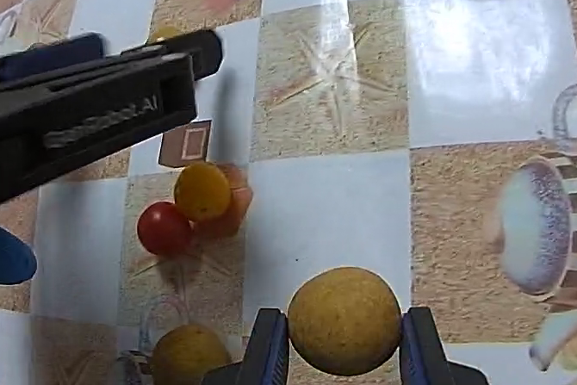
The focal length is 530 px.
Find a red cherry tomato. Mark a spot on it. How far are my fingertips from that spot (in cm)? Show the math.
Where the fingertips would meet: at (345, 338), depth ≈ 12.9 cm
Red cherry tomato: at (164, 232), depth ≈ 19.2 cm
Forward = object depth - fingertip depth = 19.2 - 12.9 = 6.3 cm
Right of the fingertips ≈ -6.7 cm
Down from the fingertips ≈ -2.2 cm
Straight-line distance = √(forward² + right² + down²) = √(6.3² + (-6.7)² + (-2.2)²) = 9.5 cm
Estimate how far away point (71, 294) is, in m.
0.22
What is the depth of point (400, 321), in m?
0.12
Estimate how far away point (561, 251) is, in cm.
15.9
